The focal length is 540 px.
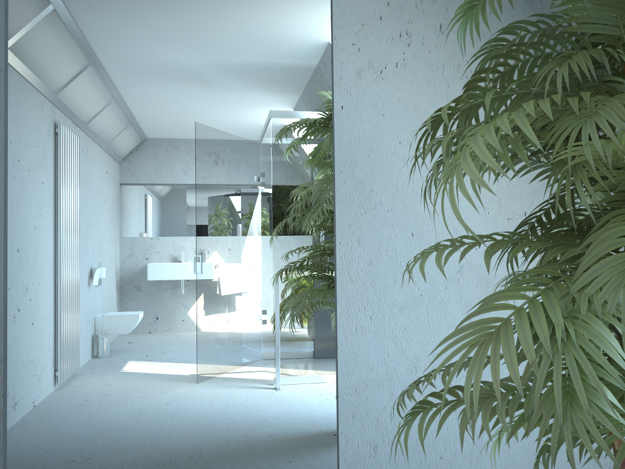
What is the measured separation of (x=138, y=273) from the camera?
1833 millimetres

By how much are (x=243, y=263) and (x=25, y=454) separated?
931 millimetres

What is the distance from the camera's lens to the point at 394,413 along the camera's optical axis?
1956 millimetres

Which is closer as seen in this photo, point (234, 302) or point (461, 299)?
point (234, 302)

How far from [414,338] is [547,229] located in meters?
0.97

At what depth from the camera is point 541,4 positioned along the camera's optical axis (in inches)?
80.4

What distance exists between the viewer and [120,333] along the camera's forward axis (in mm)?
1817

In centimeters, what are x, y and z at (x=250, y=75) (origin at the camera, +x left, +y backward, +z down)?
(22, -192, -56)

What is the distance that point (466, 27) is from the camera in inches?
50.4

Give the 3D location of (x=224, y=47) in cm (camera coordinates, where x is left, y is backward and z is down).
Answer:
(31, -191, -66)

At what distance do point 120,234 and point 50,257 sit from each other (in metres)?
0.23

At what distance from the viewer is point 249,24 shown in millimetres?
1926

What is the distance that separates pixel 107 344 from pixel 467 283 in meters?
1.30

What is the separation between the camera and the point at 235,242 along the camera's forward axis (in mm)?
1893

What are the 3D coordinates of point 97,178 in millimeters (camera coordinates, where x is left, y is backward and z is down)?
(721, -1820, -190)

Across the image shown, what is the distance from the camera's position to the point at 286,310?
6.29 ft

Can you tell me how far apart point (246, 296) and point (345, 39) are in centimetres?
99

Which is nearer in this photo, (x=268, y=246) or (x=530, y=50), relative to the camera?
(x=268, y=246)

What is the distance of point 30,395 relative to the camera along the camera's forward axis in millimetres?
1762

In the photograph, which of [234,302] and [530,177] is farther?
[530,177]

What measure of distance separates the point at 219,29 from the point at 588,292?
1578 millimetres
